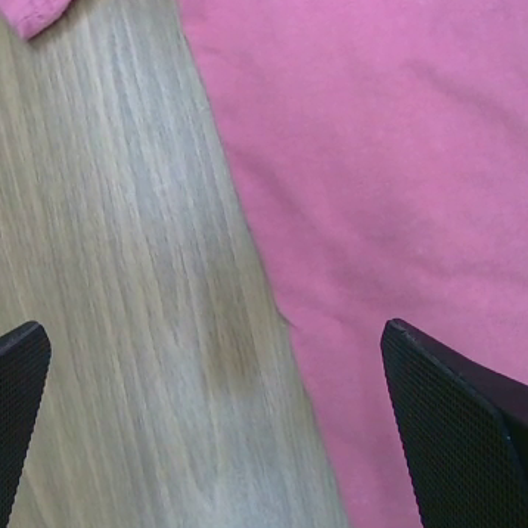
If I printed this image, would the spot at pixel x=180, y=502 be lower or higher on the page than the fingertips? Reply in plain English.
The spot at pixel x=180, y=502 is lower in the image.
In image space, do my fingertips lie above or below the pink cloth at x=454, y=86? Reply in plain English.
In the picture, the fingertips are below the pink cloth at x=454, y=86.
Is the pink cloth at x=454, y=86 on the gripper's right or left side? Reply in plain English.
Right.
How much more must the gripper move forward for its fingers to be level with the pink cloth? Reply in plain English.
4.4 inches from the fingertips.
